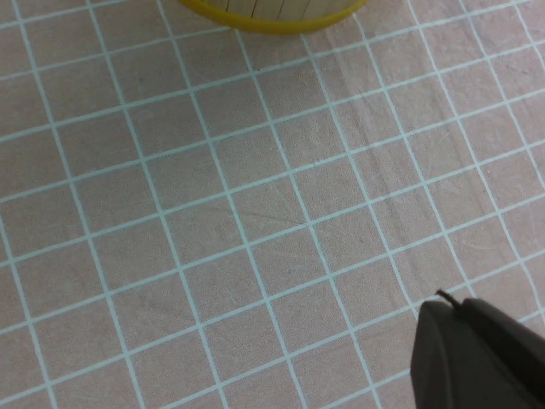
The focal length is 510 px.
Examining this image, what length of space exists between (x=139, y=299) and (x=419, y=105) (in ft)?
0.892

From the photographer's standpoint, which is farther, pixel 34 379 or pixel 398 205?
pixel 398 205

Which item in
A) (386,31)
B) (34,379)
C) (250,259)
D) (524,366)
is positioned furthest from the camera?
(386,31)

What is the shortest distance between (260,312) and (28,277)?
0.151 metres

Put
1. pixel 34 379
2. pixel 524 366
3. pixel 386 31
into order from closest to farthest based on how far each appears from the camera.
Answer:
1. pixel 524 366
2. pixel 34 379
3. pixel 386 31

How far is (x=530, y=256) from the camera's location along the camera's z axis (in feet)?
1.367

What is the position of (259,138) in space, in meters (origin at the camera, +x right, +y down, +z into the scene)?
(-0.009, -0.048, 0.375)

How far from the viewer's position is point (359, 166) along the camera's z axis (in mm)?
401

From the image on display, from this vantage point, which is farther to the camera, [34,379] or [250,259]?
[250,259]

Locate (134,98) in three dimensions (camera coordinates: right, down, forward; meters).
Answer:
(-0.097, -0.074, 0.358)

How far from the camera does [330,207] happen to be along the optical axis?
0.385 meters

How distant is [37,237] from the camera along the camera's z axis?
32.3 cm

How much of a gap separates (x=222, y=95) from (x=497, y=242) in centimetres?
24.4

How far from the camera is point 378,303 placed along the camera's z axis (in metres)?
0.376

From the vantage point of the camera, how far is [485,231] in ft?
1.356

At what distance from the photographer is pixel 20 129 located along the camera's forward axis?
13.22 inches

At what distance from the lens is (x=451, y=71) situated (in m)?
0.448

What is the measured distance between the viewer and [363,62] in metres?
0.425

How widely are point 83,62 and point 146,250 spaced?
0.139m

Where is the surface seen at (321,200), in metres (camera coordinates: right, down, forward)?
(0.036, -0.003, 0.384)

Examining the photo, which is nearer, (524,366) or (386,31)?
(524,366)

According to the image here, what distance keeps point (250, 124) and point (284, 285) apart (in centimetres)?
11.9

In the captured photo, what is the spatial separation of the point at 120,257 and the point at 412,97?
0.875 feet
